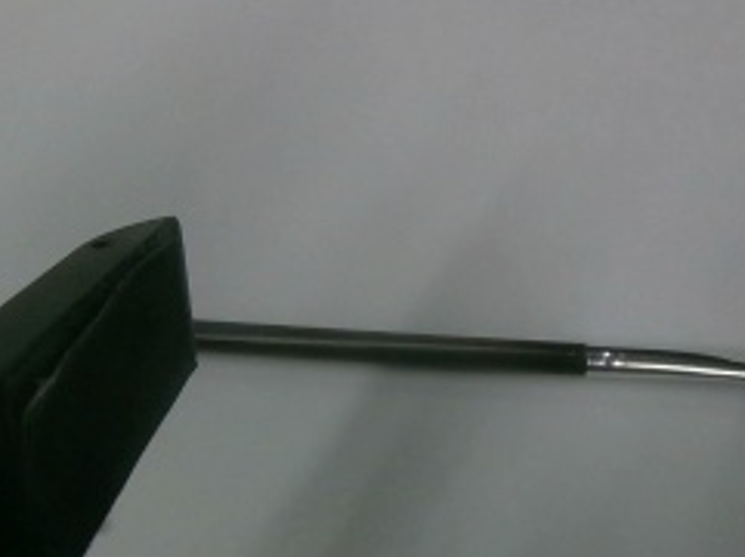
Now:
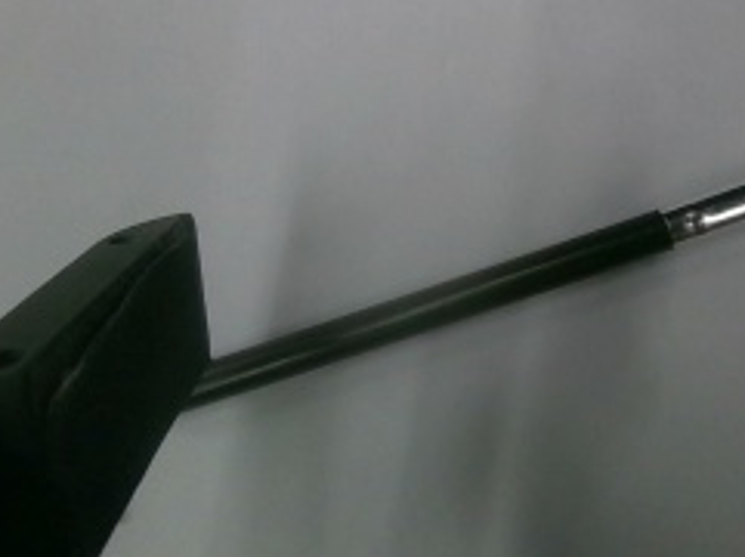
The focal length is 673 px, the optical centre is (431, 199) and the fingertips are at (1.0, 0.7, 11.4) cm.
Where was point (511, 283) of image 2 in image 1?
[447, 352]
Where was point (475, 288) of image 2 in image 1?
[419, 344]
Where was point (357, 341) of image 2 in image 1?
[307, 347]
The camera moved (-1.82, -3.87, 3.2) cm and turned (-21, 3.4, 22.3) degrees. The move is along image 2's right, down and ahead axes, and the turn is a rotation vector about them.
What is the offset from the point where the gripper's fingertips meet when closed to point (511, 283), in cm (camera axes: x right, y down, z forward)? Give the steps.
Same point in image 1: (447, 352)
Lens distortion: small
Corrected for the turn = (447, 352) rotated by (21, -3.4, -22.3) degrees = (416, 99)
Shift in y = 99 - 283 = -184 px
Pixels from centre = 99 - 199 = -100 px
Depth = (focal length * move down - pixels from centre * move ahead) / shift = (673 * (-3.87) - (-100) * 3.2) / (-184) = (-2604.51 - (-320)) / (-184) = -2284.51 / (-184) = 12.4 cm
Right of the camera = (x - centre x) * depth / focal length = (511 - 431) * 12.4 / 673 = 1.5 cm
Down from the camera = (y - centre y) * depth / focal length = (283 - 199) * 12.4 / 673 = 1.5 cm
Offset = (right, down, depth) - fingertips = (1.5, 1.5, 12.4) - (1.0, 0.7, 11.4) = (0.5, 0.8, 1.0) cm
Would closing now pinch that exact spot? maybe
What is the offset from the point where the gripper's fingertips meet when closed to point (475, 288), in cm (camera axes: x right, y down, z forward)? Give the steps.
Same point in image 1: (419, 344)
Lens distortion: small
Corrected for the turn = (419, 344) rotated by (21, -3.4, -22.3) degrees = (388, 102)
Shift in y = 102 - 288 = -186 px
Pixels from centre = 102 - 199 = -97 px
Depth = (focal length * move down - pixels from centre * move ahead) / shift = (673 * (-3.87) - (-97) * 3.2) / (-186) = (-2604.51 - (-310.4)) / (-186) = -2294.11 / (-186) = 12.3 cm
Right of the camera = (x - centre x) * depth / focal length = (475 - 431) * 12.3 / 673 = 0.8 cm
Down from the camera = (y - centre y) * depth / focal length = (288 - 199) * 12.3 / 673 = 1.6 cm
Offset = (right, down, depth) - fingertips = (0.8, 1.6, 12.3) - (1.0, 0.7, 11.4) = (-0.2, 0.9, 0.9) cm
Would closing now pinch that exact spot? maybe
